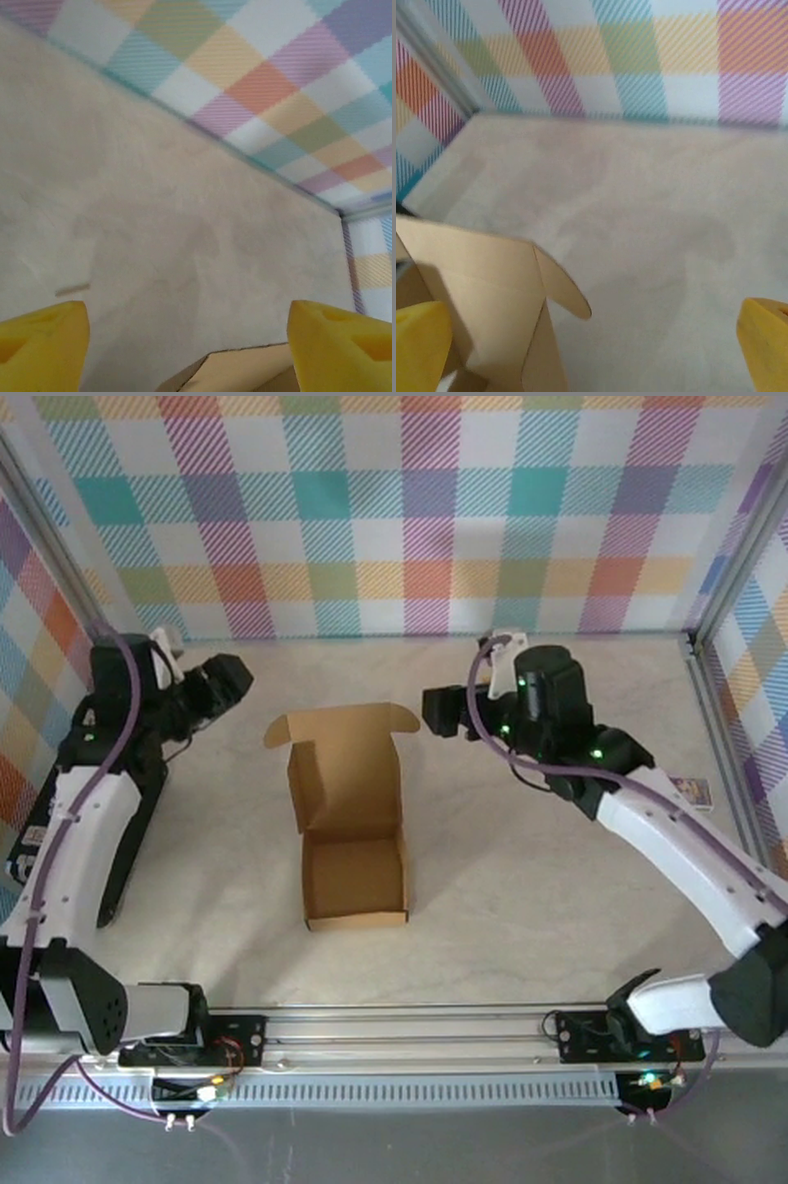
**Question:** How far does the camera sit from the box near (255,371), in mm?
**Answer:** Roughly 236 millimetres from the viewpoint.

**Question:** Measure how far the box near (255,371) and the surface at (243,212) are from each other. Answer in mm.
**Answer:** About 383 millimetres.

**Question:** I'm wondering how far the surface at (309,274) is from the surface at (309,36). Answer in mm.
**Answer:** It's about 471 millimetres.

**Question:** Which object has the greater depth, the surface at (309,36) or the surface at (243,212)?
**Answer:** The surface at (243,212) is further away.

**Question:** Work out which of the surface at (351,77) and the surface at (57,290) is closer to the camera.
**Answer:** Should be the surface at (57,290).

**Question:** is the surface at (141,262) further away than 800 millimetres from cam
**Answer:** No

